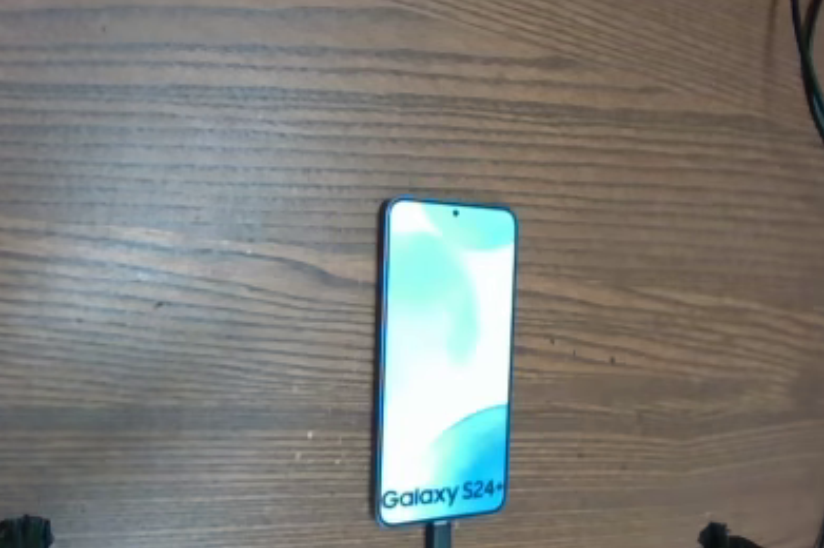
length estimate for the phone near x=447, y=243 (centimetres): 15.6
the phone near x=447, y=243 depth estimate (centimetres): 33.6
